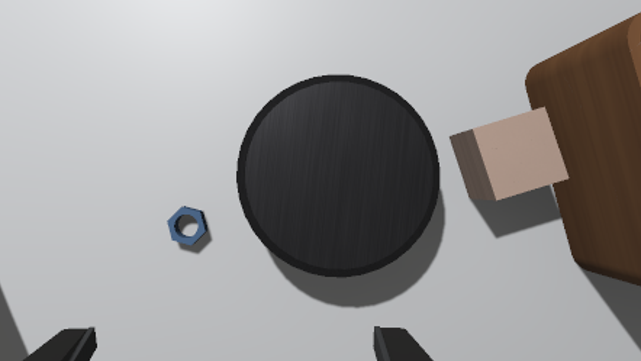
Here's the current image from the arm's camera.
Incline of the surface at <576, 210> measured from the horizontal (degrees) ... 90
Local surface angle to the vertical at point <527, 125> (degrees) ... 90
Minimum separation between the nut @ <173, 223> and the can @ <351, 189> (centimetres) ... 2.2
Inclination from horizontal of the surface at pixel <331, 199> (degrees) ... 0
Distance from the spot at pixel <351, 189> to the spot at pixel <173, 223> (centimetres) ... 8.5
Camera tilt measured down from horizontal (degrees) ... 87
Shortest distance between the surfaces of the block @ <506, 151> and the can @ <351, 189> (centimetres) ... 1.7
